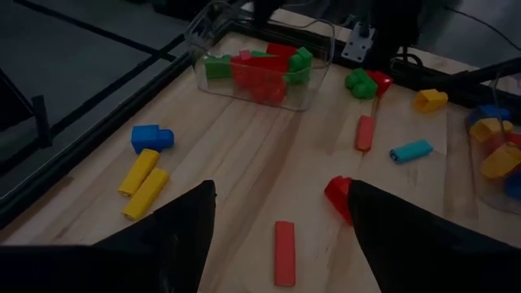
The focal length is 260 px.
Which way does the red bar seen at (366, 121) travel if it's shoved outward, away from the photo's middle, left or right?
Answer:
Right.
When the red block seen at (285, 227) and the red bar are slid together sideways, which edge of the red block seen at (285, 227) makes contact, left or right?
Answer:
Right.
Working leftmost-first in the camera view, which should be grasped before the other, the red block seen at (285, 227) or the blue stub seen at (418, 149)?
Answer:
The red block.
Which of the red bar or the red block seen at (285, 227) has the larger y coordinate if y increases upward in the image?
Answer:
The red bar.
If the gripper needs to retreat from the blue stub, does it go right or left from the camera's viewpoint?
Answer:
Left.
